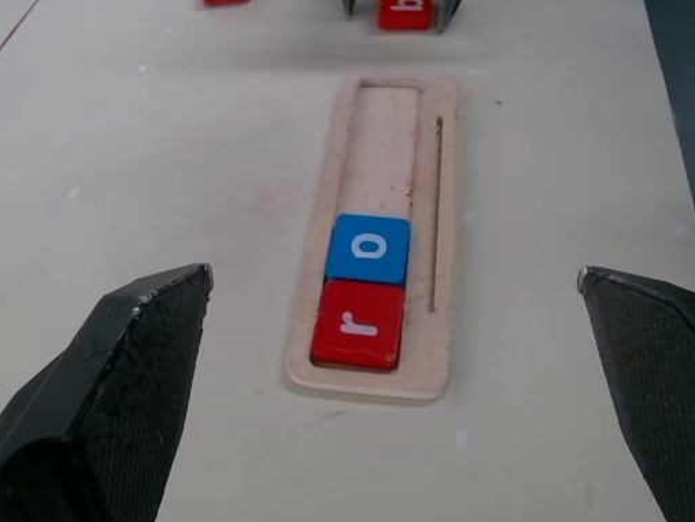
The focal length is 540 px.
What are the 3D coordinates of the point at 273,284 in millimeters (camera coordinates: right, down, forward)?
(-29, 9, 213)

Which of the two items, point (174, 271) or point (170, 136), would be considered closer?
point (174, 271)

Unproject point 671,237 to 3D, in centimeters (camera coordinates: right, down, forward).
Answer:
(13.2, -0.9, 21.6)

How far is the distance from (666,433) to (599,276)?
2.9cm

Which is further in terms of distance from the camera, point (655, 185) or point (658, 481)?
point (655, 185)

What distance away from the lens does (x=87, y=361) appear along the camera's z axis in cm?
6.5

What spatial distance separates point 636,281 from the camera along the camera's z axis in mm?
88

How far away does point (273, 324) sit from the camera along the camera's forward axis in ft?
0.670

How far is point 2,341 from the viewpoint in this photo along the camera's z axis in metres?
0.202

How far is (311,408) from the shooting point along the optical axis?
0.613ft

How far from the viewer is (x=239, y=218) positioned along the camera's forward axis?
0.761 ft

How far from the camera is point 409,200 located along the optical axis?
232mm

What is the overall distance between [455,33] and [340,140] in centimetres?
10.4

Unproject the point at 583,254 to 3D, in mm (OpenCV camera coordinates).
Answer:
(94, -3, 213)

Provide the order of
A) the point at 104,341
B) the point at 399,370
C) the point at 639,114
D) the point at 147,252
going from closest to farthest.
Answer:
the point at 104,341 → the point at 399,370 → the point at 147,252 → the point at 639,114

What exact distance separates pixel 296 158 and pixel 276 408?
0.386 feet

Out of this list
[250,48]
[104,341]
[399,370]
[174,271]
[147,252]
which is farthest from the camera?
[250,48]

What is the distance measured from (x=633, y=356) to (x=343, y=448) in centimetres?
11.4

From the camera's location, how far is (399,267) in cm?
20.8

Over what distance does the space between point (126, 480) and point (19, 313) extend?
0.571 feet

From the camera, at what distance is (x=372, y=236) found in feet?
0.713

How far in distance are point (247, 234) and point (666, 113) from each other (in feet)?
0.682
